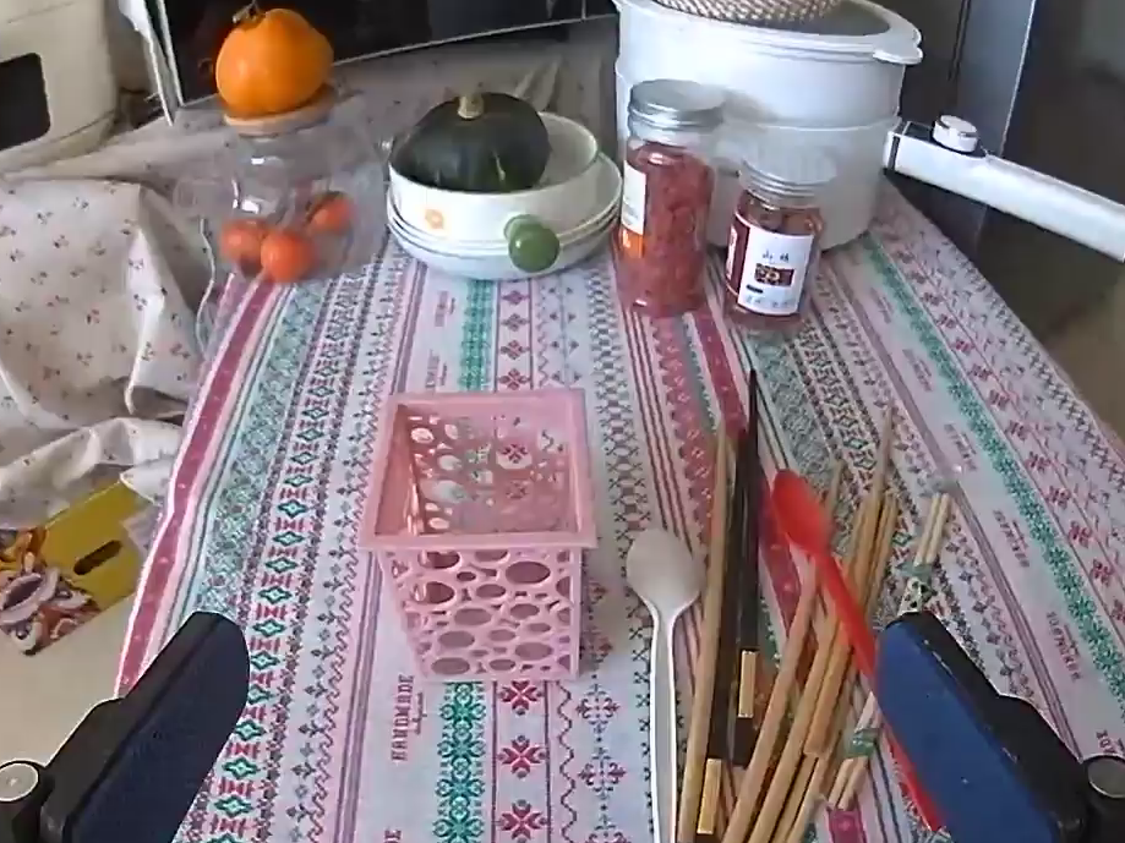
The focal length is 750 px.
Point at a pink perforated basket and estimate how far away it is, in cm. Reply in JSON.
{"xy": [497, 492], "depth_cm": 31.6}
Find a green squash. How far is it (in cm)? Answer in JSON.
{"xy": [482, 138], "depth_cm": 47.8}
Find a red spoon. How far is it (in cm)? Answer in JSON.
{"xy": [796, 508], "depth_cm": 35.0}
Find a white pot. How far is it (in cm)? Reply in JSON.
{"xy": [823, 77], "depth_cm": 43.4}
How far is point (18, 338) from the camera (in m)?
0.507
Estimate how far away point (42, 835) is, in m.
0.053
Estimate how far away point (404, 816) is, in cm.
25.1
